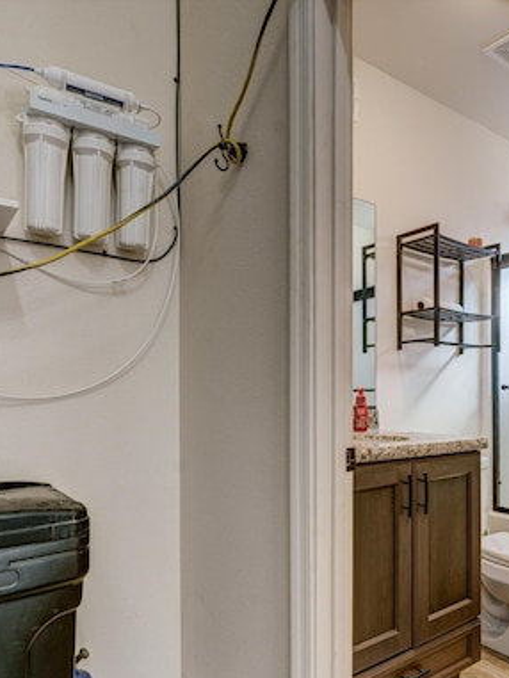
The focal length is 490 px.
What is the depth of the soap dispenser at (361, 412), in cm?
217.4
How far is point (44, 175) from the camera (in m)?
1.321
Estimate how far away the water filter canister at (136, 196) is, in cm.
147.8
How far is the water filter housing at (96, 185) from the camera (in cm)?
140.4
